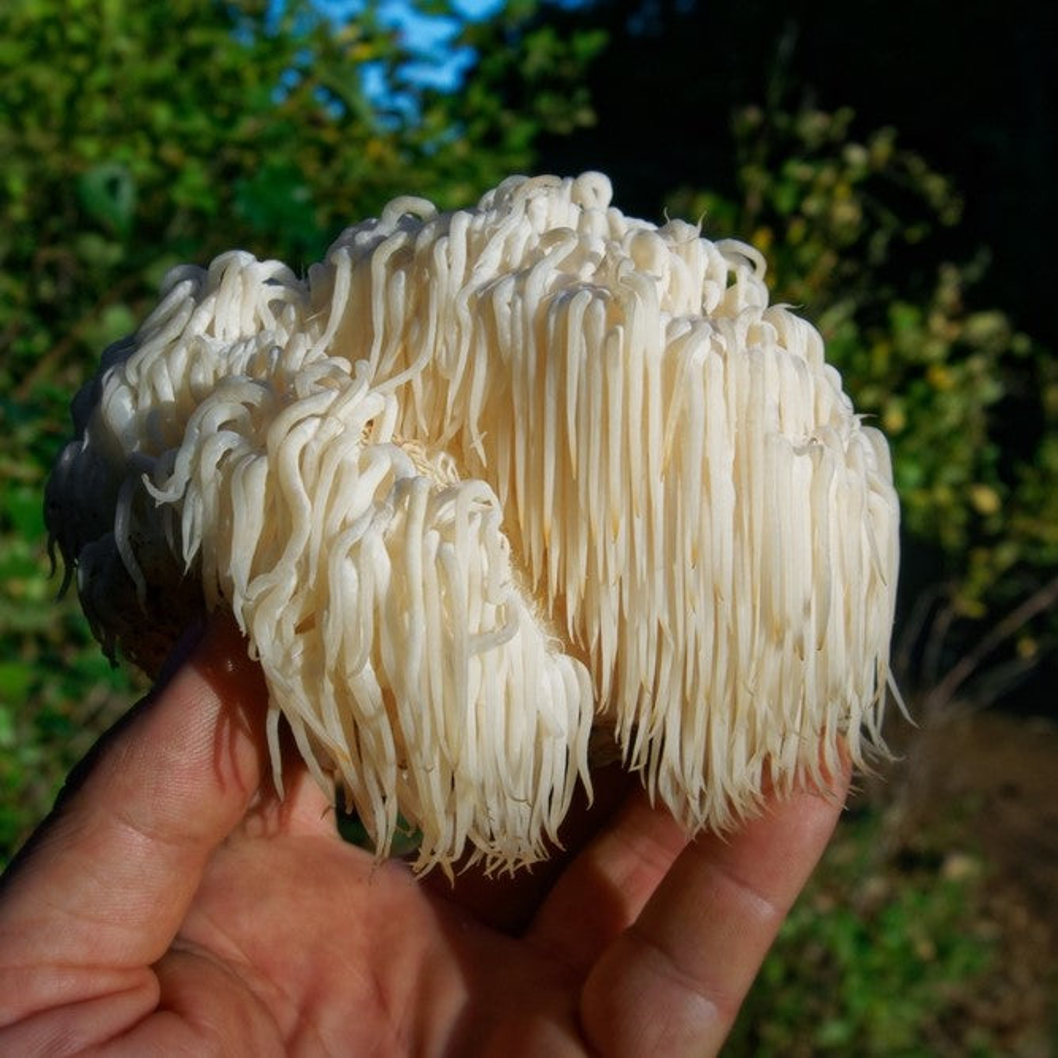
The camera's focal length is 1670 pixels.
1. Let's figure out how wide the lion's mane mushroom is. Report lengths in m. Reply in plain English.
I'd say 0.115 m.
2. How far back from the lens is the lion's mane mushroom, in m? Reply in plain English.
The lion's mane mushroom sits about 0.227 m away.
